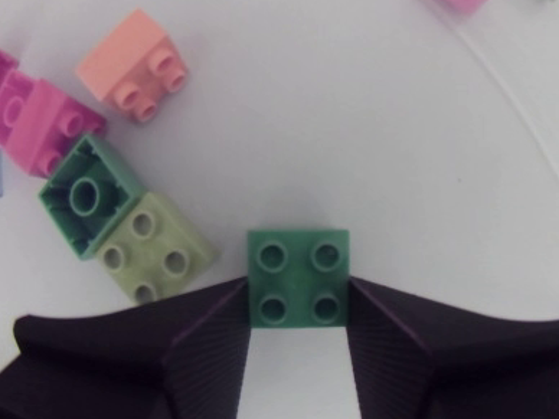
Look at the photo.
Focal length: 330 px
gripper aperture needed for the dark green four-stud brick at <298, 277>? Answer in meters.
0.031 meters
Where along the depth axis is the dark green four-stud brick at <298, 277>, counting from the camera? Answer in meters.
0.098 meters
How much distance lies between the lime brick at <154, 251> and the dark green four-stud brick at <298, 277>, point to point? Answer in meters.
0.046 meters
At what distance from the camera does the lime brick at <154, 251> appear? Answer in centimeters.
9.6 centimeters
